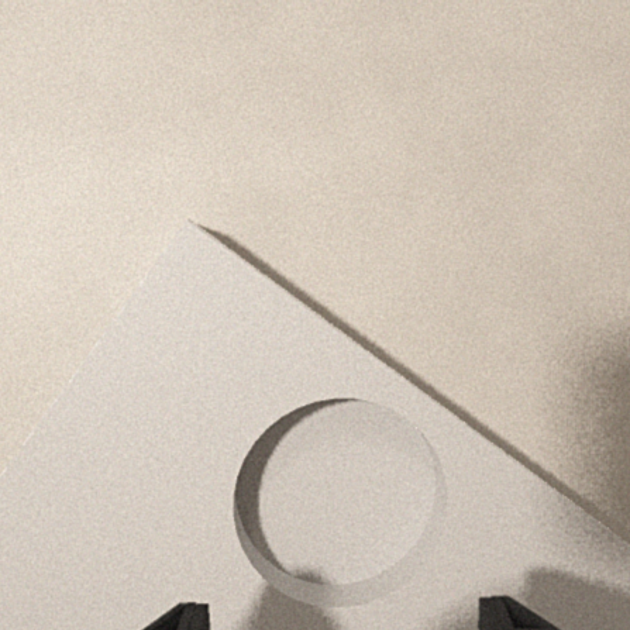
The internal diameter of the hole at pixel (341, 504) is 2.1 in.
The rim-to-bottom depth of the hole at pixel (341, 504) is 0.5 in.
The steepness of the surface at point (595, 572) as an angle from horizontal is 0°.
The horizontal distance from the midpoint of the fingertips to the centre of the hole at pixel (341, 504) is 0.4 in.
